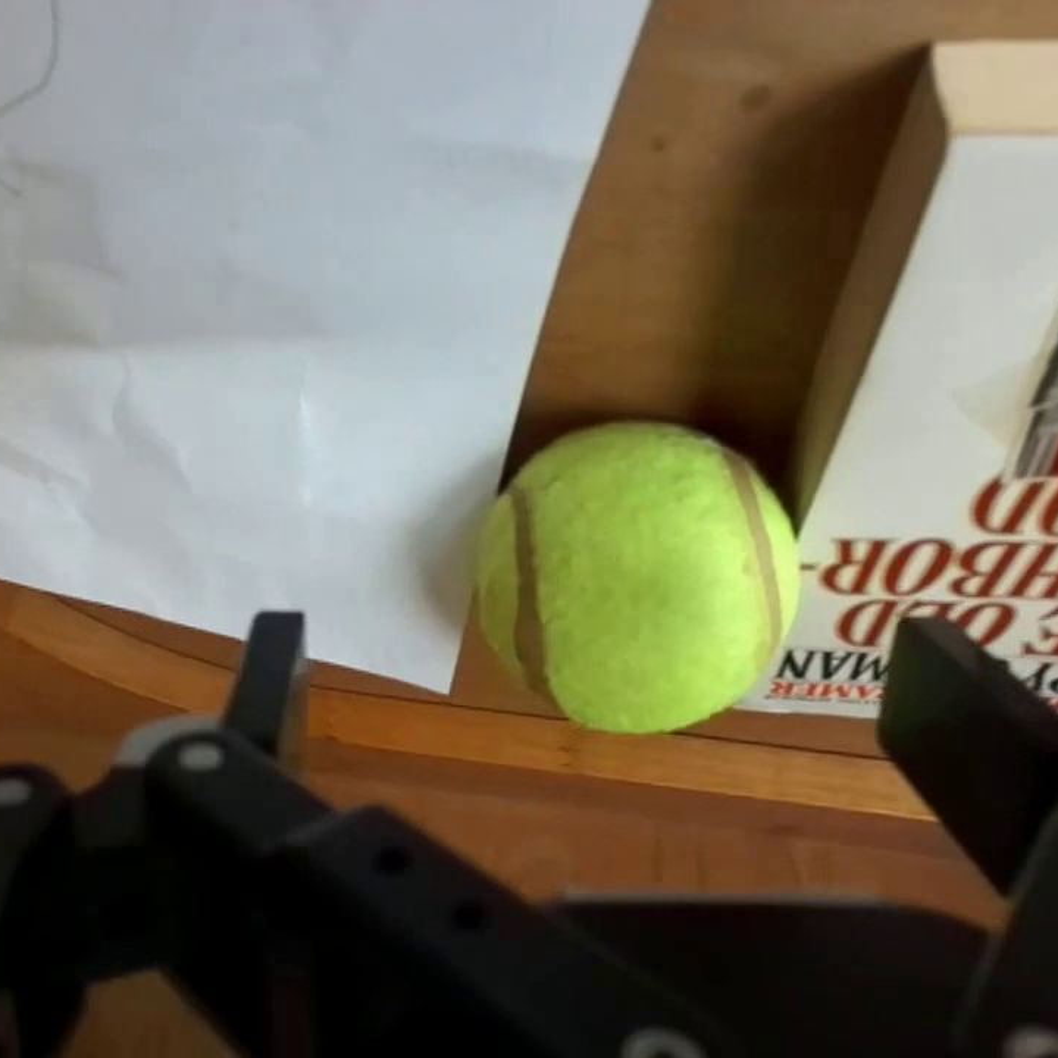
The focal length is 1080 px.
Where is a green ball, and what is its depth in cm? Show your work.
Position in the image: (638, 548)
Edges: (514, 478), (763, 669)
Size in pixels = sqrt((763 - 514)^2 + (669 - 478)^2) = 314 px
Physical size ≈ 5.9 cm
Depth = focal length * physical size / size in pixels = 1080 * 5.9 / 314 = 20.3 cm
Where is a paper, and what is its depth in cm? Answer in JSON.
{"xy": [168, 225], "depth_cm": 18.8}
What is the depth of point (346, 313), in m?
0.200
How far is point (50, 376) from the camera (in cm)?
22.6
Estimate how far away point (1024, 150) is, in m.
0.135
